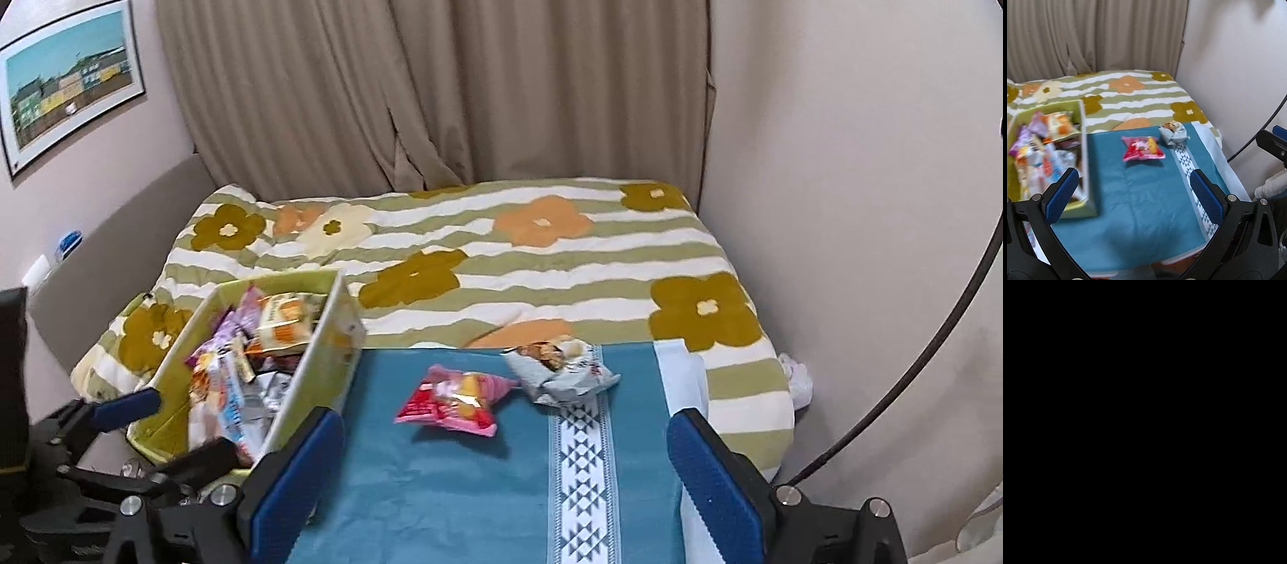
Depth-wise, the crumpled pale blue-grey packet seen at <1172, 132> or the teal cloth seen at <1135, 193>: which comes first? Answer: teal cloth
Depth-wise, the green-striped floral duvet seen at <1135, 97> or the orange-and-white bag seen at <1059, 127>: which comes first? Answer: orange-and-white bag
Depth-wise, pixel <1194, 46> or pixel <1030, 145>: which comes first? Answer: pixel <1030, 145>
